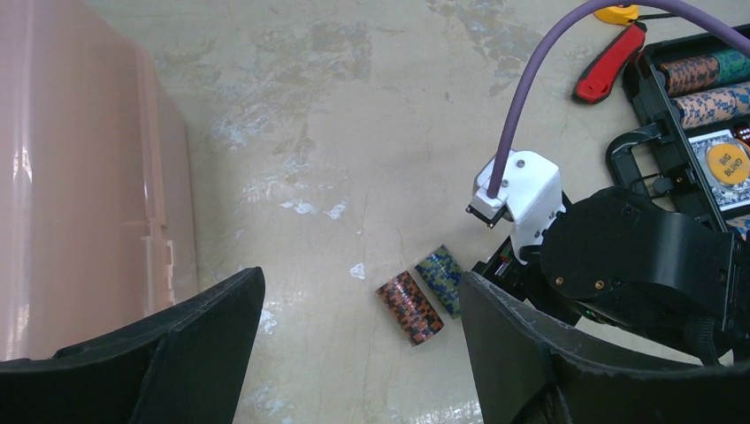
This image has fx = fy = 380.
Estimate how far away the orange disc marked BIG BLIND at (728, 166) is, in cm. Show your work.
Real span ~ 4.7 cm
Endpoints: (728, 144), (728, 184)
Span in pixels = 184 - 144 = 40 px
Distance from the camera = focal length * real span / span in pixels = 380 * 4.7 / 40 = 44.6 cm
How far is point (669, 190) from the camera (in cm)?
42.8
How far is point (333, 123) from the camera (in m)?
0.445
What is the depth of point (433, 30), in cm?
48.1
